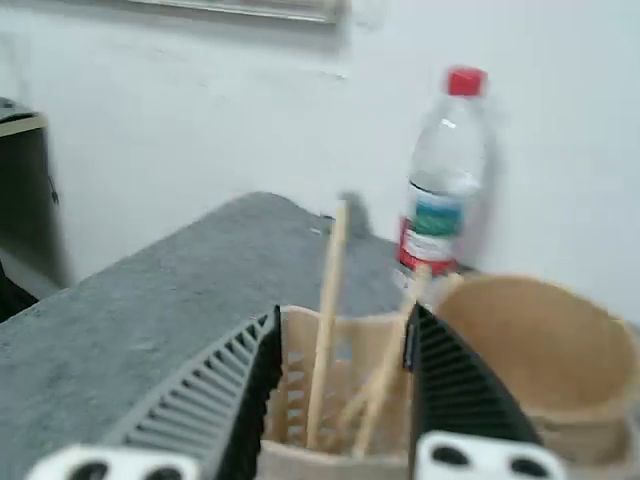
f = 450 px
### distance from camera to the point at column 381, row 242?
0.564 metres.

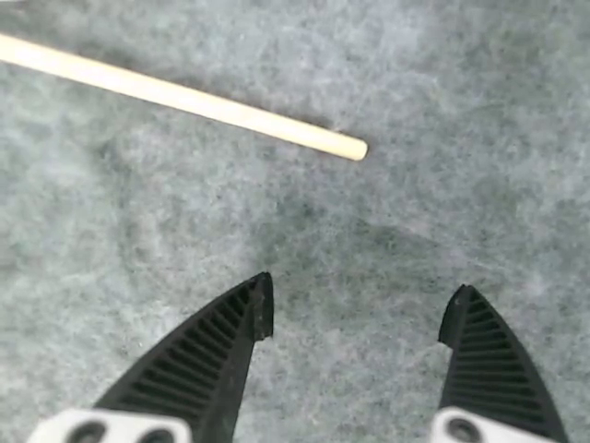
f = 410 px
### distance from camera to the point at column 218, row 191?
0.121 metres.

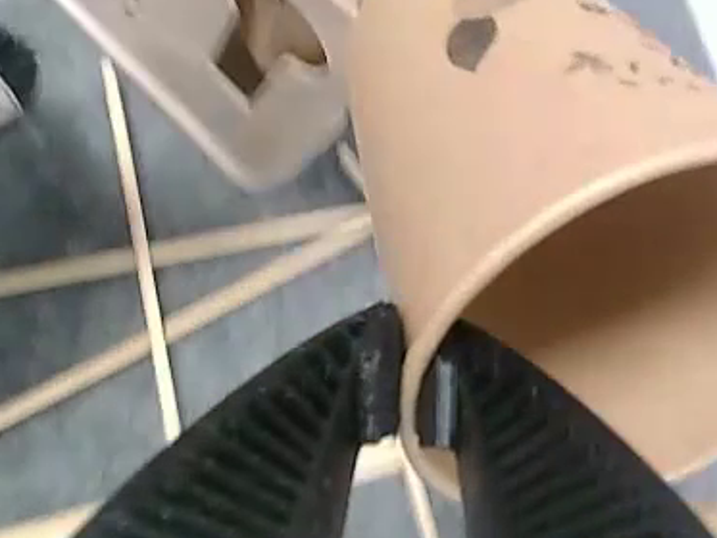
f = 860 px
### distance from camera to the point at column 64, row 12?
0.385 metres.

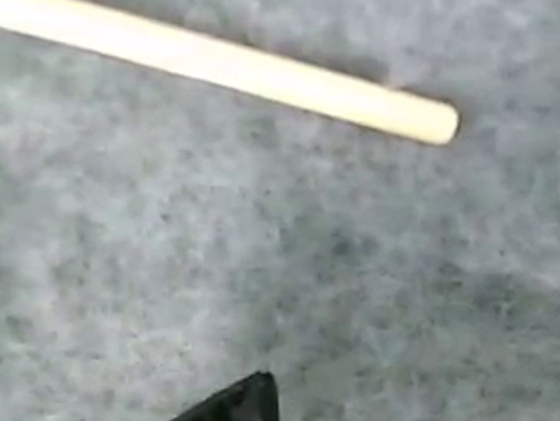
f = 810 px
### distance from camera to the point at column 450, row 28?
0.118 metres.

